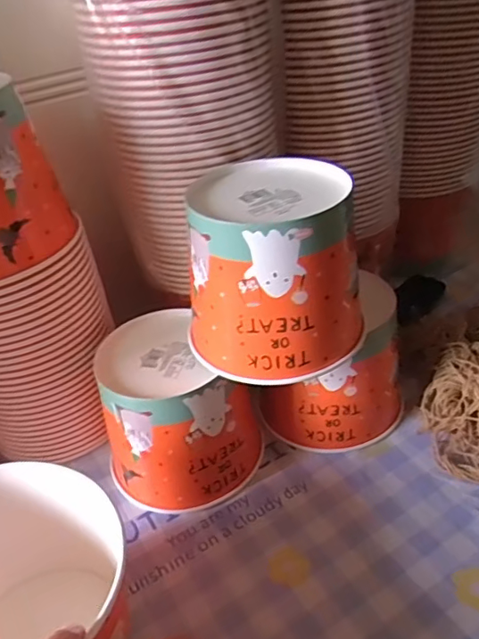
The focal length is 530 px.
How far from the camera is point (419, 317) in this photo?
0.665 m

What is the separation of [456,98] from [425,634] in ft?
1.933

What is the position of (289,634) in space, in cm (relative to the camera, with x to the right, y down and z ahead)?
(3.8, 24.3, 40.3)

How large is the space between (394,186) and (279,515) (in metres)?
0.382

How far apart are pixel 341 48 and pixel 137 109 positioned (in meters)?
0.199

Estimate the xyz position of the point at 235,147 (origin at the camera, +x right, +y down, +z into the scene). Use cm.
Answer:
(-0.4, -15.3, 48.3)

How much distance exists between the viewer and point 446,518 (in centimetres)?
47.6

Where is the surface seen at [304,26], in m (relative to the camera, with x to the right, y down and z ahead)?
(0.060, -0.269, 0.500)

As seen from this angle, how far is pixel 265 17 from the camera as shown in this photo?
0.456m

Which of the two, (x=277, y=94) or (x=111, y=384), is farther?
(x=277, y=94)

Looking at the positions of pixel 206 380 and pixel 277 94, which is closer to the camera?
pixel 206 380

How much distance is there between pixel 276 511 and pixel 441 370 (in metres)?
0.231

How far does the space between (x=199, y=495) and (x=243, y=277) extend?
0.742 feet

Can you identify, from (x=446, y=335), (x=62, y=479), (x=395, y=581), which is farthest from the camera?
(x=446, y=335)

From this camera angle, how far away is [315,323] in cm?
41.9

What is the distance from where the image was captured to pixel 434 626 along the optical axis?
0.403 meters

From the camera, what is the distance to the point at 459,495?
1.625 feet

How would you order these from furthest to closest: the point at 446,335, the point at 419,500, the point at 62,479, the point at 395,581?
the point at 446,335 → the point at 419,500 → the point at 395,581 → the point at 62,479

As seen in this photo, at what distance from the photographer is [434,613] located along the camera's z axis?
0.410 meters

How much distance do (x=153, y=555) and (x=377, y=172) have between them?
447mm

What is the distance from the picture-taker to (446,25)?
0.637m

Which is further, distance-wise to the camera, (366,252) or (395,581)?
(366,252)

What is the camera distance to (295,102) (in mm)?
543
